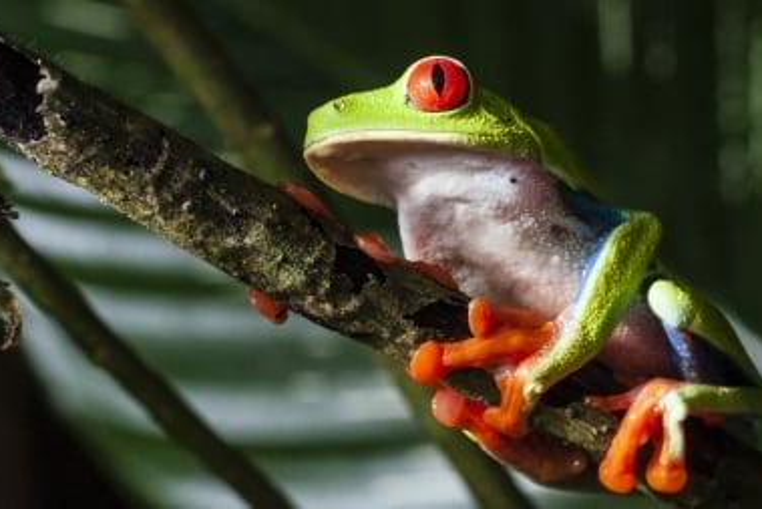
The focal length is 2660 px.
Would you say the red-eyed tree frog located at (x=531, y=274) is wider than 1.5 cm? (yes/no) yes
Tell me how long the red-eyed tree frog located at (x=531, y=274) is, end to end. 5.7 cm
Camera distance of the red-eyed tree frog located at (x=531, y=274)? 31.2 cm
